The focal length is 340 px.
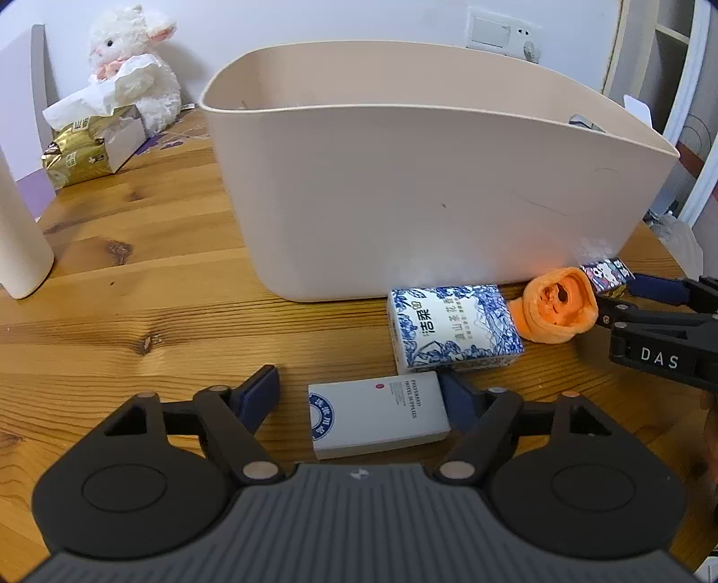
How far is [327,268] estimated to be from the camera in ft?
0.53

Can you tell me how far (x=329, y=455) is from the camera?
127mm

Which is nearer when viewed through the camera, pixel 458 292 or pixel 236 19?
pixel 458 292

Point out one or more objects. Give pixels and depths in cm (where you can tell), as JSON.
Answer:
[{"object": "big beige tub", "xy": [426, 180], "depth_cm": 12.3}, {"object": "white box", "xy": [377, 415], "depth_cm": 12.9}, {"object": "blue-and-white tissue pack", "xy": [453, 330], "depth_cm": 15.7}, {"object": "gold tissue pack", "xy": [85, 144]}, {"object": "white plush lamb", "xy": [135, 58], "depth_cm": 29.9}, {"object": "wooden table", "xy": [135, 314], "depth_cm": 18.4}]

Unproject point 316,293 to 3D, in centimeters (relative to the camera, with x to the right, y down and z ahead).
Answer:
(-2.3, 0.0, 17.9)

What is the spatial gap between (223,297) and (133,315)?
0.07 m

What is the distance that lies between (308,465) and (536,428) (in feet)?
0.22

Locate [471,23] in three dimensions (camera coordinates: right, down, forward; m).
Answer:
(0.203, -0.486, 0.431)

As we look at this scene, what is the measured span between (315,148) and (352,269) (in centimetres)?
7.0

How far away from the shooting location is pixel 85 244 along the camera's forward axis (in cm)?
23.0

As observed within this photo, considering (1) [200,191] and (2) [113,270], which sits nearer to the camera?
(2) [113,270]

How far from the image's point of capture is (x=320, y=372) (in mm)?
166

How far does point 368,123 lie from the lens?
100 mm

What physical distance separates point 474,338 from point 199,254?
0.618 feet

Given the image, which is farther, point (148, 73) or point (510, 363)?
point (148, 73)

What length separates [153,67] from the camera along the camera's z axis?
323mm

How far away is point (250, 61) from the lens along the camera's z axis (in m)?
0.20

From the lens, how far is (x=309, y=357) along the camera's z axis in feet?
0.56
